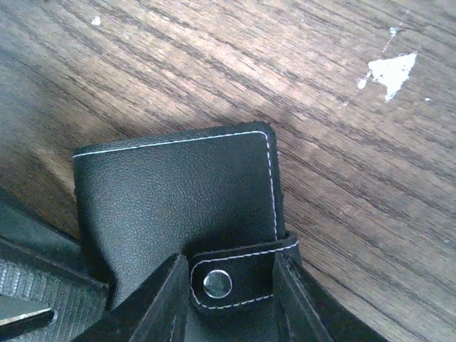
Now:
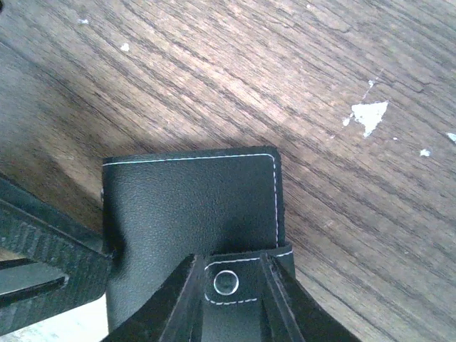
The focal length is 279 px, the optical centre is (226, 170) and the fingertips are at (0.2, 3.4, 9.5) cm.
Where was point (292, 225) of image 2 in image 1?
[300, 213]
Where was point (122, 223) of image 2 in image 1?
[96, 222]
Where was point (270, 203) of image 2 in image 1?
[265, 190]
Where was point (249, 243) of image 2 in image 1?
[243, 237]
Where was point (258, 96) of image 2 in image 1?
[251, 62]
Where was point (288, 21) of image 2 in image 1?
out of view
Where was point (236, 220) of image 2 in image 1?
[227, 212]
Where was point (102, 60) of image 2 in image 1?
[73, 39]
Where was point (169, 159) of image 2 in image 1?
[142, 146]
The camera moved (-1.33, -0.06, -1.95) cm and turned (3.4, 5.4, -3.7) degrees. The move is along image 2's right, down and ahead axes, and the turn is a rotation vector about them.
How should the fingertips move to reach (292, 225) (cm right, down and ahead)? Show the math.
Match in image 1: (300, 213)
Lens distortion: small
With the camera's turn undone = (300, 213) rotated by (-3.4, -5.4, 3.7) degrees = (270, 233)
Parallax in x = 270 − 292 = -22 px
Pixels from centre = 270 − 226 = 44 px
Depth = (focal length × move right − pixels from centre × move ahead) ÷ parallax = (279 × (-1.33) − 44 × (-1.95)) ÷ (-22) = (-371.07 − (-85.8)) ÷ (-22) = -285.27 ÷ (-22) = 13.0 cm
Right of the camera = (x − centre x) × depth ÷ focal length = (292 − 226) × 13.0 ÷ 279 = 3.1 cm
Down from the camera = (y − centre y) × depth ÷ focal length = (225 − 170) × 13.0 ÷ 279 = 2.6 cm
Offset = (right, down, depth) − fingertips = (3.1, 2.6, 13.0) − (0.2, 3.4, 9.5) = (2.9, -0.8, 3.5) cm
If I closed now, would that point be between the fingertips? no
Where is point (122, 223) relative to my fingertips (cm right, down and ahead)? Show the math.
Match in image 1: (96, 222)
Lens distortion: small
With the camera's turn undone = (96, 222) rotated by (-3.4, -5.4, 3.7) degrees = (57, 233)
Parallax in x = 57 − 122 = -65 px
Pixels from centre = 57 − 226 = -169 px
Depth = (focal length × move right − pixels from centre × move ahead) ÷ parallax = (279 × (-1.33) − (-169) × (-1.95)) ÷ (-65) = (-371.07 − 329.55) ÷ (-65) = -700.62 ÷ (-65) = 10.8 cm
Right of the camera = (x − centre x) × depth ÷ focal length = (122 − 226) × 10.8 ÷ 279 = -4.0 cm
Down from the camera = (y − centre y) × depth ÷ focal length = (223 − 170) × 10.8 ÷ 279 = 2.1 cm
Offset = (right, down, depth) − fingertips = (-4.0, 2.1, 10.8) − (0.2, 3.4, 9.5) = (-4.2, -1.3, 1.3) cm
If I closed now, would that point be between the fingertips? no
